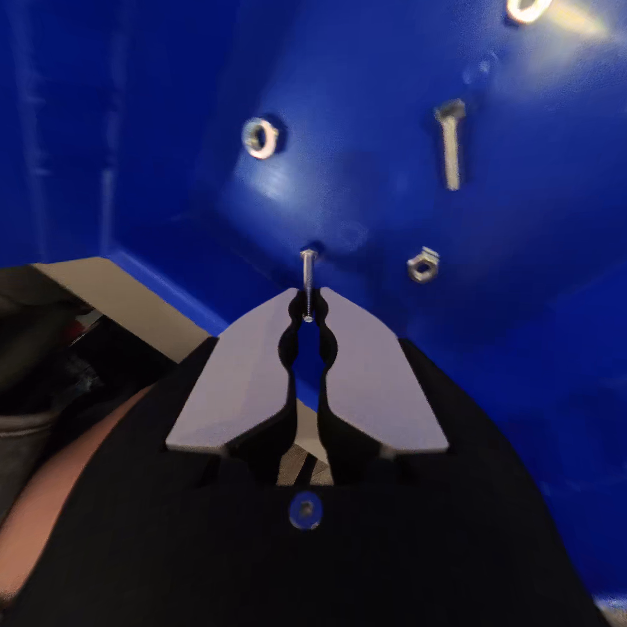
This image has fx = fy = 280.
For the log: distance between pixel (460, 1) and pixel (624, 337)? I need it in centimeters. No need to be exact. Just the number.
13
Pixel (621, 165) and pixel (89, 296): distance? I need it in centimeters. No need to be exact. Just the number.
36
From this vantage point, how far off is pixel (624, 337)? I need it in centimeters. No need to be exact. Just the number.
10
Compute the depth of pixel (621, 165) in camera coordinates. I need it in centimeters. No need to be exact. Just the number.
10
Out of pixel (572, 206) and pixel (89, 296), which is closer in?
pixel (572, 206)
Can you tell how far pixel (34, 257) is from the camera? I need it in centimeters. No need to be exact. Just the number.
11
What distance separates pixel (63, 219) from the camera? I need it in centimeters. No need to be exact. Just the number.
11
